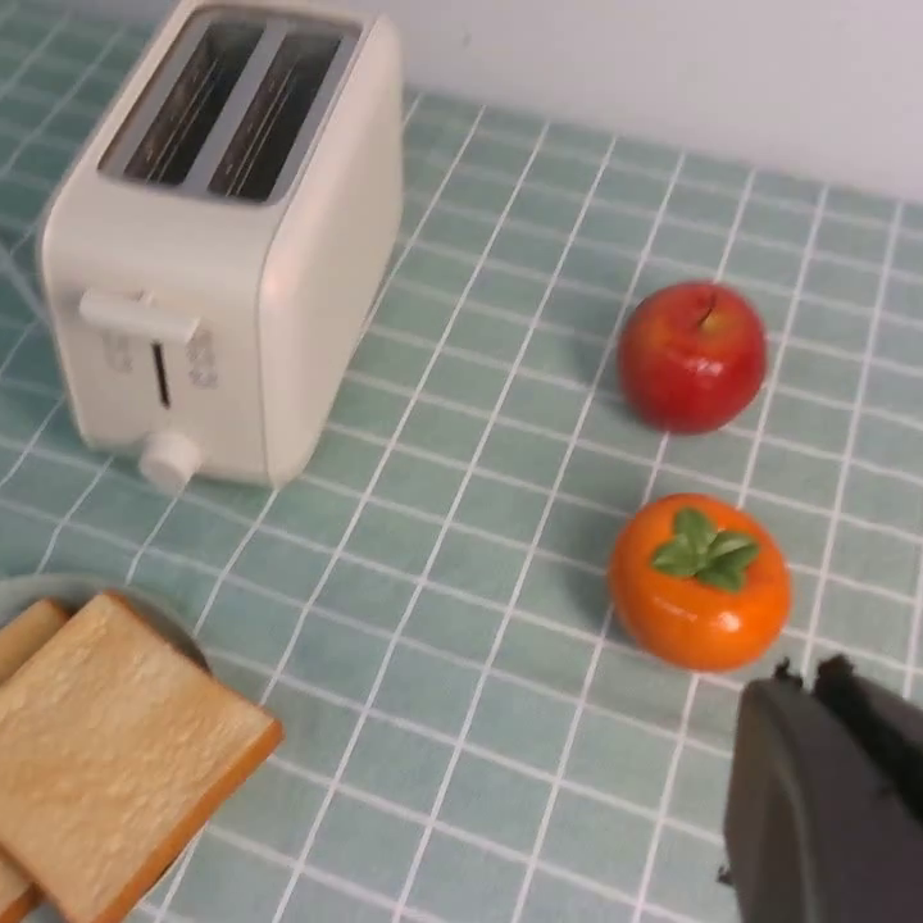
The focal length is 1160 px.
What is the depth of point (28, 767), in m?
0.518
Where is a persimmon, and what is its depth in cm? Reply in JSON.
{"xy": [699, 583], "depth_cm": 54.0}
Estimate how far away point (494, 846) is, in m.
0.527
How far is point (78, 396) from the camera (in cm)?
60.5
